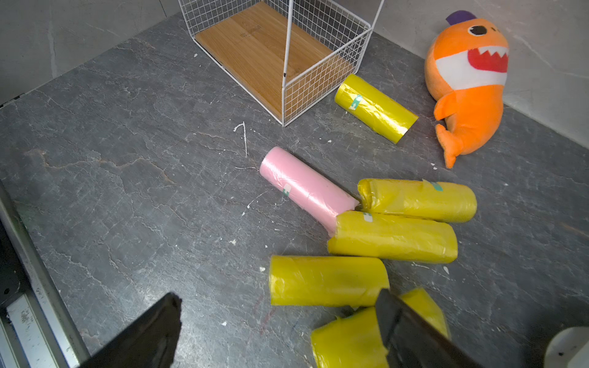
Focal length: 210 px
If you cut the picture in two and binned the half with the orange plush shark, which half, left or right, did you bin?
Right.
If the photo were rotated 180 degrees, would the orange plush shark be to the right or left of the yellow roll near (330, 281)?
Left.
